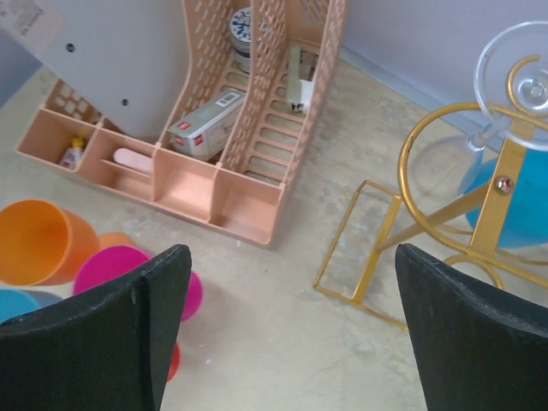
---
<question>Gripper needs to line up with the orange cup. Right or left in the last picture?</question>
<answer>Left</answer>
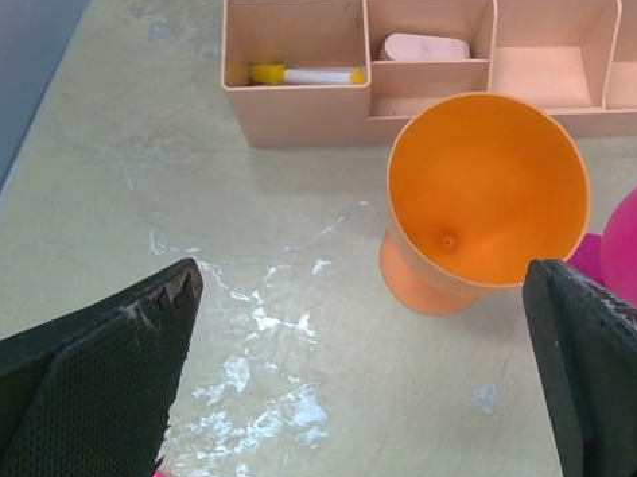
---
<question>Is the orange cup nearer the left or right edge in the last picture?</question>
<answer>Right</answer>
